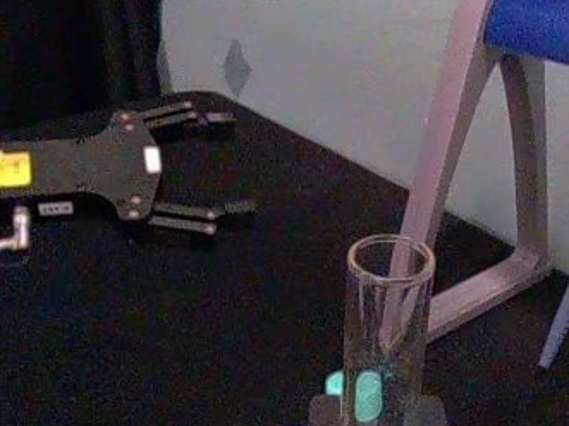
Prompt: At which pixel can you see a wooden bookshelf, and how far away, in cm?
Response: No wooden bookshelf visible

Prompt: Distance of the tube from the lens? Report lengths in cm. Roughly is fine. Digits only.
Response: 13

